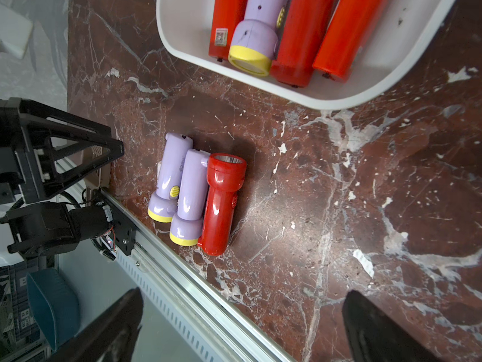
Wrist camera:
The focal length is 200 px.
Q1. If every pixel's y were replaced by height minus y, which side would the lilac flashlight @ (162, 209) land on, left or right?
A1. Left.

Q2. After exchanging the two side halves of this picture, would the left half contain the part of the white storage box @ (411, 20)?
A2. Yes.

